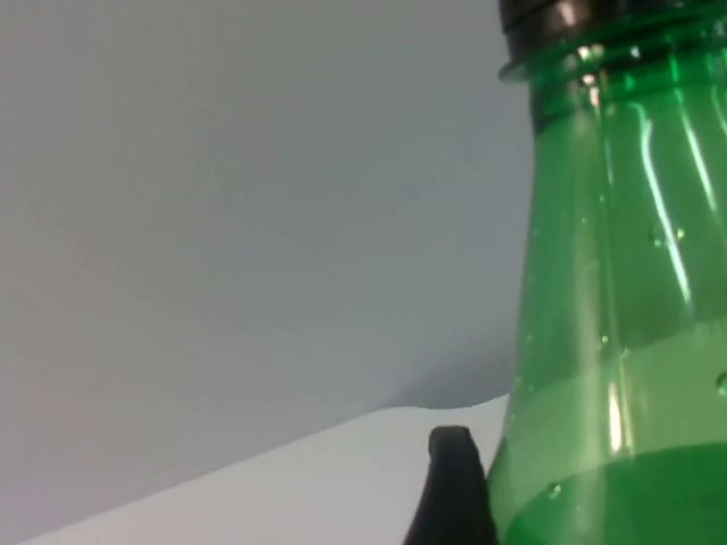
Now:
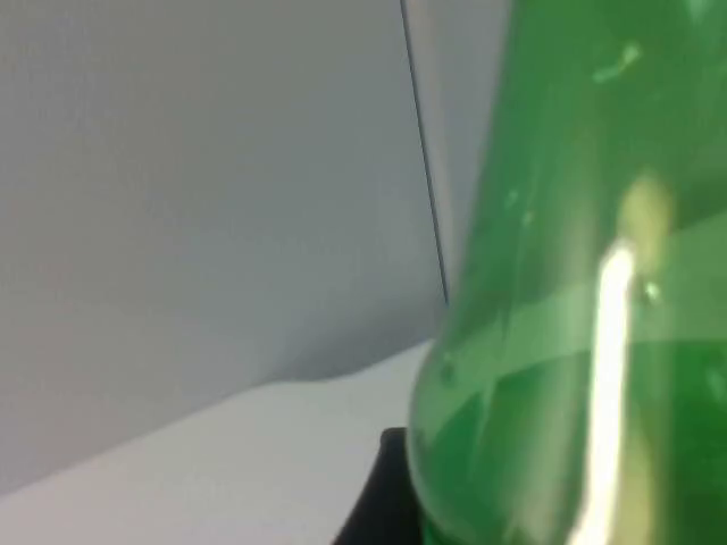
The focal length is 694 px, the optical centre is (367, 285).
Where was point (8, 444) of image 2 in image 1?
[175, 446]
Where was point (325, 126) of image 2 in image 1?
[466, 179]
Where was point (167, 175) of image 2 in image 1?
[325, 221]
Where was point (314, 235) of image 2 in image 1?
[447, 277]
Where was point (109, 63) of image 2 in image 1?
[288, 126]
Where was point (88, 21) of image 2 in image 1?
[273, 90]
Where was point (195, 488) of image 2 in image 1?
[333, 502]
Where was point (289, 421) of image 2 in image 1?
[416, 448]
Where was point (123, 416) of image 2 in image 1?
[269, 428]
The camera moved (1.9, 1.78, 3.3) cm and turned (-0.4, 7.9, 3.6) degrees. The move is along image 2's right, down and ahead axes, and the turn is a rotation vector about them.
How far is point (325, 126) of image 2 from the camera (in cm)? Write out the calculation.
Same point in image 1: (466, 179)
Lens distortion: small
With the camera's turn undone = (466, 179) rotated by (0.4, -7.9, -3.6) degrees = (363, 172)
Parallax in y = 172 - 126 = 46 px
Pixels from centre = 172 - 285 = -113 px
Depth = (focal length * move down - pixels from centre * move ahead) / parallax = (694 * 1.78 - (-113) * 3.3) / 46 = (1235.32 - (-372.9)) / 46 = 1608.22 / 46 = 35.0 cm
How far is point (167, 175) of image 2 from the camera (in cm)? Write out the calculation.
Same point in image 1: (325, 221)
Lens distortion: small
With the camera's turn undone = (325, 221) rotated by (0.4, -7.9, -3.6) degrees = (223, 221)
Parallax in x = 223 - 167 = 56 px
Pixels from centre = 223 - 367 = -144 px
Depth = (focal length * move right - pixels from centre * move ahead) / parallax = (694 * 1.9 - (-144) * 3.3) / 56 = (1318.6 - (-475.2)) / 56 = 1793.8 / 56 = 32.0 cm
